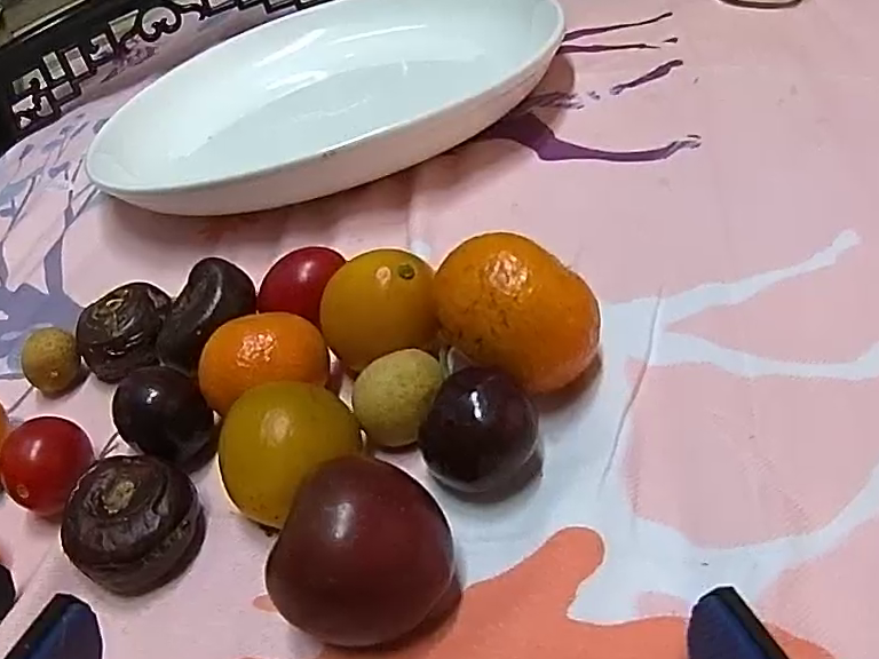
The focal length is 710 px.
What's the orange fruit at <520, 314>'s width?
Roughly 4.5 centimeters.

How far from the camera would you say the dark red fruit at <361, 561> is?
I'd estimate 13.3 centimeters.

